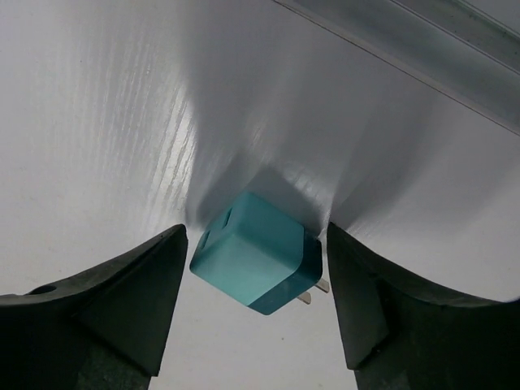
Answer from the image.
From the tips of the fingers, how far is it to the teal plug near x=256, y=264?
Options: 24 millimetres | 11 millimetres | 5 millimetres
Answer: 24 millimetres
